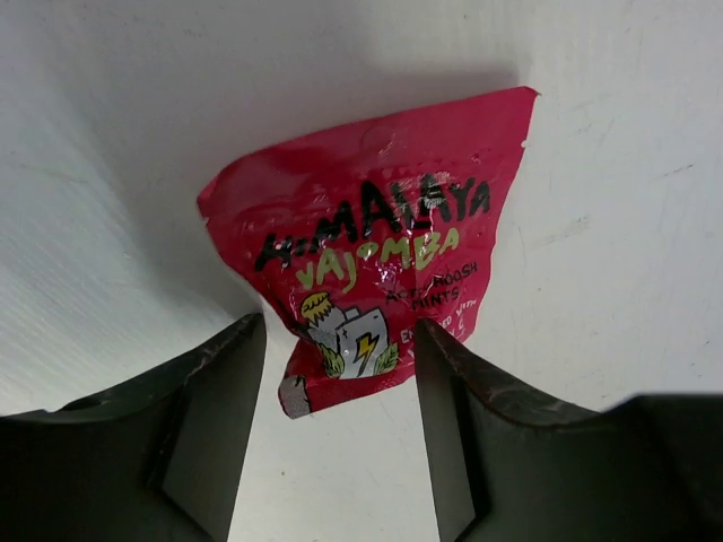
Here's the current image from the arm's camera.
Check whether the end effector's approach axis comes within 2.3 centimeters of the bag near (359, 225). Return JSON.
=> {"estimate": false}
